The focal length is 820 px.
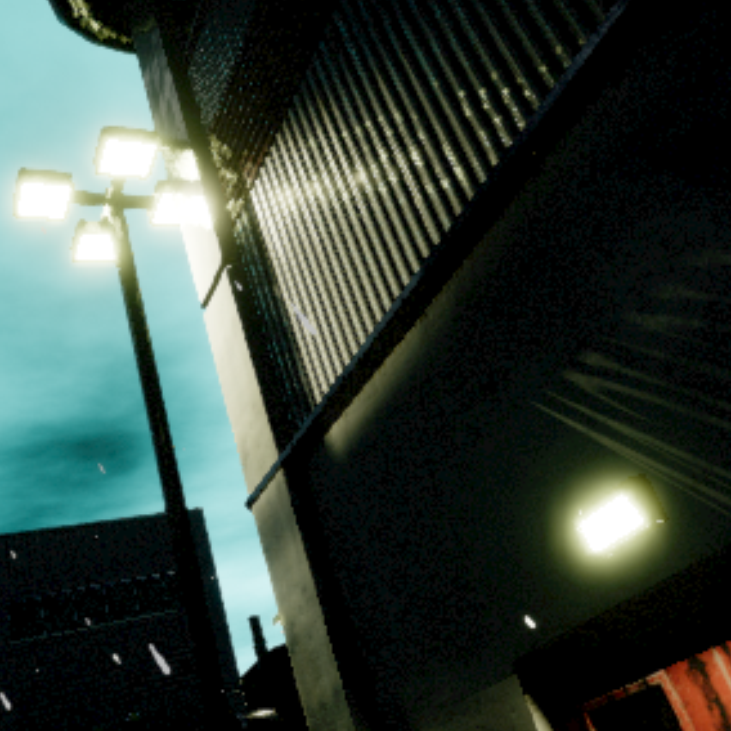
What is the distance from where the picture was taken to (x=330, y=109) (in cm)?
742

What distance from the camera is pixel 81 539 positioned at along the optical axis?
110ft

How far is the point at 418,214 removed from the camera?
6293mm

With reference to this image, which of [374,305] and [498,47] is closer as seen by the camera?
[498,47]

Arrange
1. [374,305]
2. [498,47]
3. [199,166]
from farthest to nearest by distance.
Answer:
[199,166] > [374,305] > [498,47]

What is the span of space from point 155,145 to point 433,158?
5.55 meters

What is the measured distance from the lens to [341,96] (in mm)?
7246

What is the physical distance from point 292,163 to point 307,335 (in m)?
1.74

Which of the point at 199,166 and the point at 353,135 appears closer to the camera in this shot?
the point at 353,135

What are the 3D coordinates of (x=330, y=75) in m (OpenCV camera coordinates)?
(-0.32, -2.68, 7.39)

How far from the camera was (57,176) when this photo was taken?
10.5 meters

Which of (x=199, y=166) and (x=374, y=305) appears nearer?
(x=374, y=305)

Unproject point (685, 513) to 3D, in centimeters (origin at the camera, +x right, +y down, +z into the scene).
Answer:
(167, 75, 433)

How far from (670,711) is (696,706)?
0.69 ft

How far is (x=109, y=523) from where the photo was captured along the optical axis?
34.2m

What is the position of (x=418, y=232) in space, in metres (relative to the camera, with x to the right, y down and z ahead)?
(0.41, -1.05, 6.30)

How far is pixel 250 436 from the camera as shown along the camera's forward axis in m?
8.70

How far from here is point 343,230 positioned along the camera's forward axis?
7296mm

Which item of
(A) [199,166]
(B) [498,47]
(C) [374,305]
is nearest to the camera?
(B) [498,47]

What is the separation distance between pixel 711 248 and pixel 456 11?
280 centimetres

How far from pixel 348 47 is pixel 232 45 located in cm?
278

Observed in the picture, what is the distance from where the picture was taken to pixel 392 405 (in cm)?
672

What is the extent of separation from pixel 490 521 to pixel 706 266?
238 centimetres
